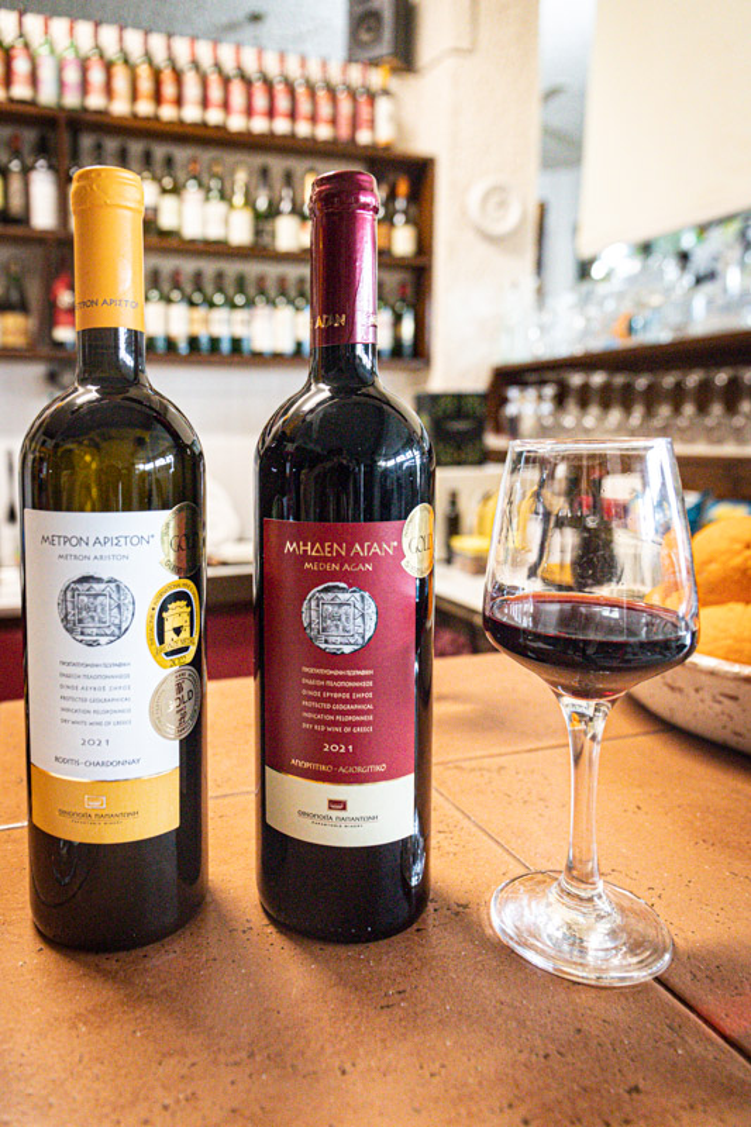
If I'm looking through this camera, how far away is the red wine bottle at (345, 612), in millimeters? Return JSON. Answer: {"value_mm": 476}
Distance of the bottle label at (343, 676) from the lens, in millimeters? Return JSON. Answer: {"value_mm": 478}
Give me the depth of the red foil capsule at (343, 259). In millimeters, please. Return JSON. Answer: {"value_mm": 467}
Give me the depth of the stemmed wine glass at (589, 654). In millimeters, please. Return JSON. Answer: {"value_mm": 476}
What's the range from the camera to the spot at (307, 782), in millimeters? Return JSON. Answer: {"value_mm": 486}
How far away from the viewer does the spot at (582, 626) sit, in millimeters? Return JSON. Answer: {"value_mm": 483}
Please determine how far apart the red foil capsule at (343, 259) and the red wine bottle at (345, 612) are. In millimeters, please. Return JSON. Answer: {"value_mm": 138}
